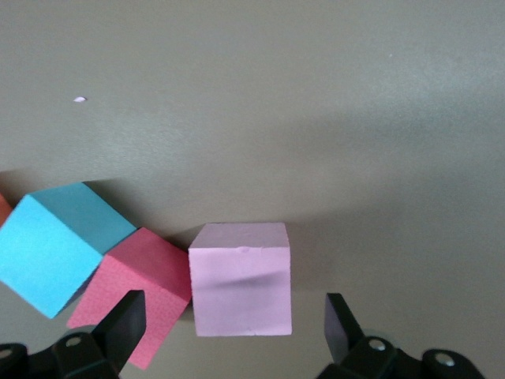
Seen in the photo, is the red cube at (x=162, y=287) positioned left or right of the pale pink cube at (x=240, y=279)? left
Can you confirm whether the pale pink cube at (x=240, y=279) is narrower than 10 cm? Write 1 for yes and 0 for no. 1
